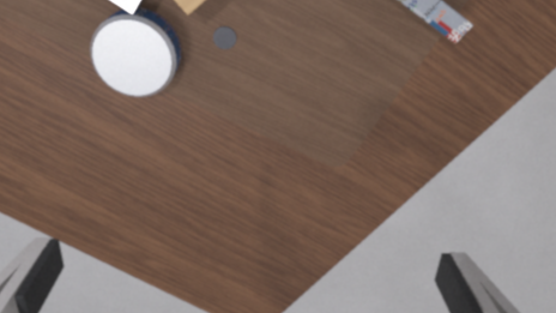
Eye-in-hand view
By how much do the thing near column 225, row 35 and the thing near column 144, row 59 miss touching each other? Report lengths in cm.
3.4

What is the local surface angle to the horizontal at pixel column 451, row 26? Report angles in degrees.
0

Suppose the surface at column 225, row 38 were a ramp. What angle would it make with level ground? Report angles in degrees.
0

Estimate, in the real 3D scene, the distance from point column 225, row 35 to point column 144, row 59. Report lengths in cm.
8.4

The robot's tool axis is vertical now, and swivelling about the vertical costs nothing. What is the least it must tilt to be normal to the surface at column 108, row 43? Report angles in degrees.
0

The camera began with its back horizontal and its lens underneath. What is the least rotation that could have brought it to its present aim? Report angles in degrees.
33

